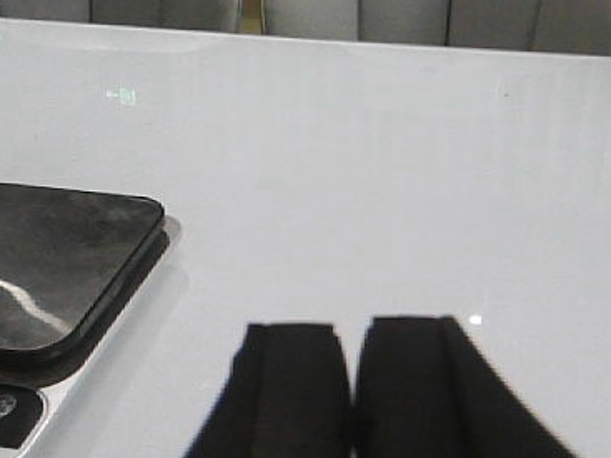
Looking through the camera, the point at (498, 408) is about 9.3 cm away.
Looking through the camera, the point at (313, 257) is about 49.5 cm away.
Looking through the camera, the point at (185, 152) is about 62.5 cm away.
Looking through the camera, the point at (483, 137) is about 64.9 cm away.
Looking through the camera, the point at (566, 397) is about 39.0 cm away.
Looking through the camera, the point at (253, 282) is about 47.2 cm away.
